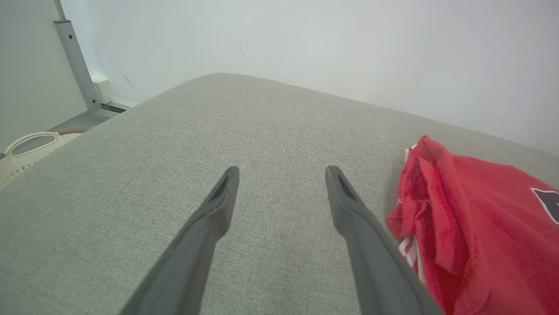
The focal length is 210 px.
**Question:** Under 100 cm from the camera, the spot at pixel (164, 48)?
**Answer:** Yes

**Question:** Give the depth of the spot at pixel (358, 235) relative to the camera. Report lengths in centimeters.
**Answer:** 7 cm

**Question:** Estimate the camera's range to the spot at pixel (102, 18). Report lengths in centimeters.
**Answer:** 67 cm

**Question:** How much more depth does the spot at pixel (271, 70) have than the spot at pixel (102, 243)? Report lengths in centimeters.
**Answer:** 47 cm

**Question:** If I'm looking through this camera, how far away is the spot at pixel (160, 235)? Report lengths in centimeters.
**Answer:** 18 cm

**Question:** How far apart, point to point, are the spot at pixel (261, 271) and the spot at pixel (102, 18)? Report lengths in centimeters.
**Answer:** 96 cm

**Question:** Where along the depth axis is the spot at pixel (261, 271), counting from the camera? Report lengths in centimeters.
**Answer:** 17 cm

